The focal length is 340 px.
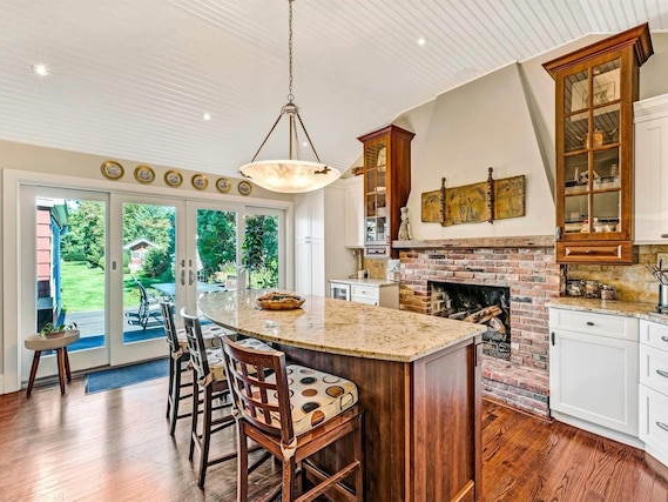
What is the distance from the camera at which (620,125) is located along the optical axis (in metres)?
2.41

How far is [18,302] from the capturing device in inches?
136

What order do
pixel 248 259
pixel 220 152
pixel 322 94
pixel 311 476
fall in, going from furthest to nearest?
pixel 248 259 > pixel 220 152 > pixel 322 94 > pixel 311 476

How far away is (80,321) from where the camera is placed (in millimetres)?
3901

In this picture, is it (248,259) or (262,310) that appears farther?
(248,259)

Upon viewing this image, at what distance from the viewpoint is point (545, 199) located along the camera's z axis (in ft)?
9.51

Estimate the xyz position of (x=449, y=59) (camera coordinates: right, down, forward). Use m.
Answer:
(1.10, -1.82, 3.19)

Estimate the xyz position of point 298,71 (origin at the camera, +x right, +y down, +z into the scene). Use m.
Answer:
(-0.34, -1.74, 3.28)

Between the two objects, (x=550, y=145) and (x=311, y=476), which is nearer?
(x=311, y=476)

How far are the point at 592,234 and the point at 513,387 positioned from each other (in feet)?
4.61

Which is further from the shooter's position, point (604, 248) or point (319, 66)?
point (319, 66)

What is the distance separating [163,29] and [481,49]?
2673 mm

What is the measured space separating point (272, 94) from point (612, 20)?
293cm

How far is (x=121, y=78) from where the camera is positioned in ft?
9.98

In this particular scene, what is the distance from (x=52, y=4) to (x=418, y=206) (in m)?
3.51

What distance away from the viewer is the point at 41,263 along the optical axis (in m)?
3.67

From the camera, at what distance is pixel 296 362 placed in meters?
2.14

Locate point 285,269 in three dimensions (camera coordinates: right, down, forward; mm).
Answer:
(-761, 299, 5432)

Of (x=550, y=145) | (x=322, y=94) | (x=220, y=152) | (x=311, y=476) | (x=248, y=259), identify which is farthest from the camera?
(x=248, y=259)

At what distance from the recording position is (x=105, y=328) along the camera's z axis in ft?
13.2

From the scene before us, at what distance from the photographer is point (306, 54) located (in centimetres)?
304

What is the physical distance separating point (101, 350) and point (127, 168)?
214cm

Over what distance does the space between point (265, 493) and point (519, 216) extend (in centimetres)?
292
